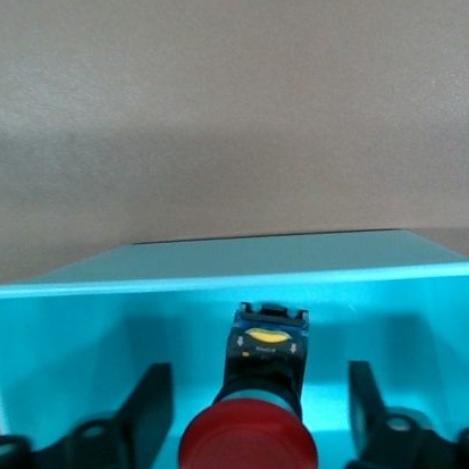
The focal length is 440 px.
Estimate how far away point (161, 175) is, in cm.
17.9
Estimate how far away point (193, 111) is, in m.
0.174
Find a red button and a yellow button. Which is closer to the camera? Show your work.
Red button: at (243, 441), depth ≈ 11.1 cm
Yellow button: at (270, 336), depth ≈ 14.9 cm
Compare the depths: 11.1 < 14.9
Answer: red button
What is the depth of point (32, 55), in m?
0.172
